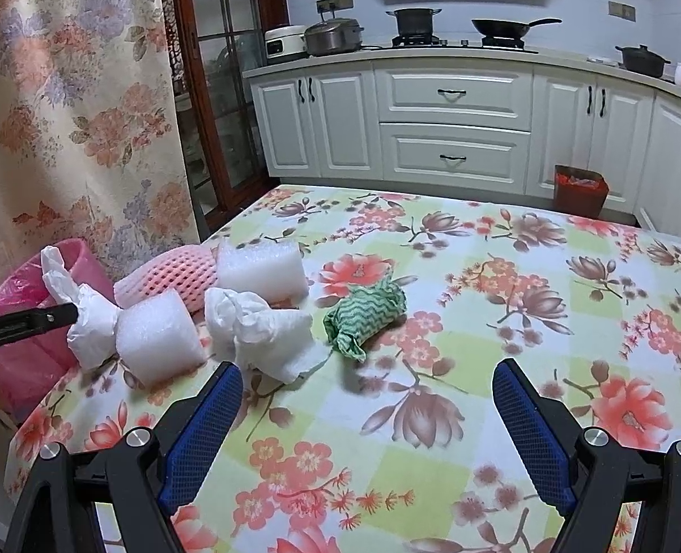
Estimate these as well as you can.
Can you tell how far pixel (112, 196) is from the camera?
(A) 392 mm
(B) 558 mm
B
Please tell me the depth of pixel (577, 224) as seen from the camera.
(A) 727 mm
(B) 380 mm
B
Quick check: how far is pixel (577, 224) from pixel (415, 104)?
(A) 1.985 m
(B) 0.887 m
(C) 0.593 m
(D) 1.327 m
D
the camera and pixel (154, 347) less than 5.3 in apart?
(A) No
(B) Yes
A
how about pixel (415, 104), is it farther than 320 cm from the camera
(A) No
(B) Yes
A
